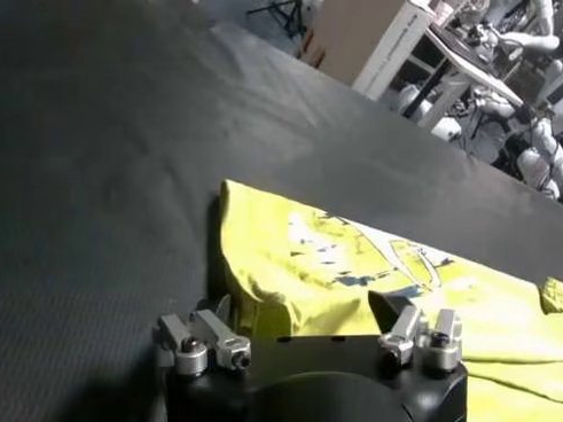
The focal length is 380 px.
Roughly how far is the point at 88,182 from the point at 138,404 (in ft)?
0.431

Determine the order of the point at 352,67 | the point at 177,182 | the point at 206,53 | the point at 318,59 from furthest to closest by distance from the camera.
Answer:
the point at 318,59 → the point at 352,67 → the point at 206,53 → the point at 177,182

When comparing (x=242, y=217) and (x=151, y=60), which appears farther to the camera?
(x=151, y=60)

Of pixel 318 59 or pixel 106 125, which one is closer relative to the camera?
pixel 106 125

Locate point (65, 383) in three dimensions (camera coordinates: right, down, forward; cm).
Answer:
(-9.2, 7.4, 16.2)

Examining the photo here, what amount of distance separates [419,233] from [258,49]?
0.286m

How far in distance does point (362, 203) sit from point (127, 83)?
0.748 feet

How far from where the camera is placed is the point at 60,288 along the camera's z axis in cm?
18.5

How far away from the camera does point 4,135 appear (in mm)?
223

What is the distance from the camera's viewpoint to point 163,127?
0.292m

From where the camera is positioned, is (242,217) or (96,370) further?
(242,217)

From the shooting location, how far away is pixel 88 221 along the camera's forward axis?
0.214m

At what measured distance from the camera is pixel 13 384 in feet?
0.504

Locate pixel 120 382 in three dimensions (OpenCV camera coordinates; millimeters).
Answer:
(-73, 78, 172)

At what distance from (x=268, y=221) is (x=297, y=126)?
15.2 centimetres

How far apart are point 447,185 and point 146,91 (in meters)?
0.367

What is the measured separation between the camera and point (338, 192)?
35.0 centimetres

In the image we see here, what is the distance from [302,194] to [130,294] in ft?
0.548

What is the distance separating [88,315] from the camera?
0.183 m

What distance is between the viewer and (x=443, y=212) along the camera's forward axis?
421 mm

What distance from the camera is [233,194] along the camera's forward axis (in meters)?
0.271

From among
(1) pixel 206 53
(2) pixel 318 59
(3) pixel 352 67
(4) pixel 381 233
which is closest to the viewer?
(4) pixel 381 233

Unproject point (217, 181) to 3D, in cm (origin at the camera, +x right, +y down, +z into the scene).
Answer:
(-4.8, -2.2, 28.3)
